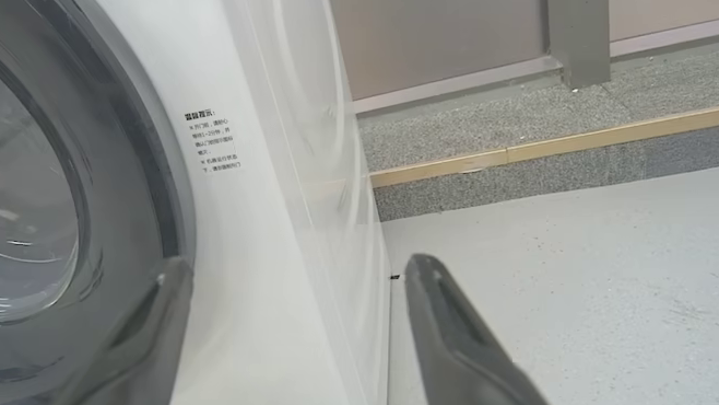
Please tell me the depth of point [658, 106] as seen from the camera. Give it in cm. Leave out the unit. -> 108.2
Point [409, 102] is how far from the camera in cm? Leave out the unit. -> 128.2
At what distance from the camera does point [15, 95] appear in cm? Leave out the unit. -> 36.0
